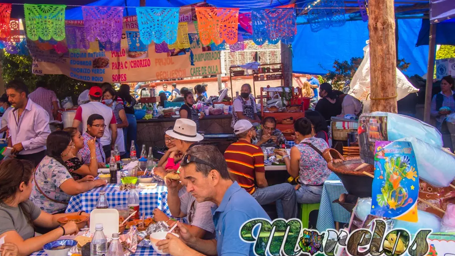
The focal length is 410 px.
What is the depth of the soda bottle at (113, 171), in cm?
494.5
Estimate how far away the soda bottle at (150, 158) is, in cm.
576.2
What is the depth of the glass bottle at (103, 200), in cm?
330.1
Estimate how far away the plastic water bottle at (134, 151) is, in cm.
634.8
